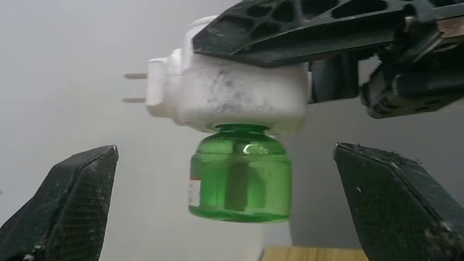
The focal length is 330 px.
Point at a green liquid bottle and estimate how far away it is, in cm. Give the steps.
Pixel: (239, 182)
Opposite edges: (190, 171), (291, 175)
Apparent size = √((291 - 190)² + (175 - 171)²) = 101 px
Actual size ≈ 3.9 cm
Distance from the camera = focal length · actual size / apparent size = 330 · 3.9 / 101 = 12.7 cm
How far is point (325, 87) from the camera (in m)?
0.150
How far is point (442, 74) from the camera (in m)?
0.118
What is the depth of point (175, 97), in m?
0.123
